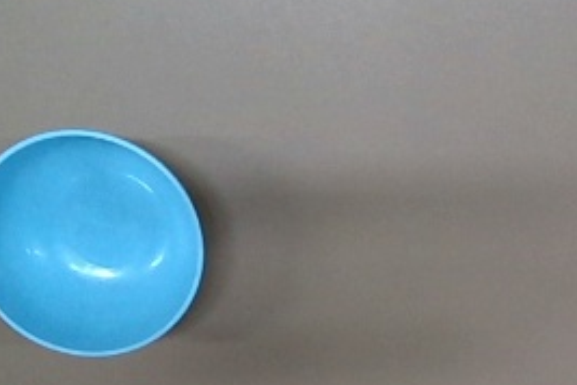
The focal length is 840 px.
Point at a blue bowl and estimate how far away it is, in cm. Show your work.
Pixel: (81, 226)
Endpoints: (84, 130), (84, 355)
Span in pixels = 355 - 130 = 225 px
True span ~ 13.4 cm
Depth = focal length * true span / span in pixels = 840 * 13.4 / 225 = 50.0 cm
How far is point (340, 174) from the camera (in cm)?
53.6
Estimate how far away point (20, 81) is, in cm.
50.5
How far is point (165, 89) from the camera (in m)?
0.51
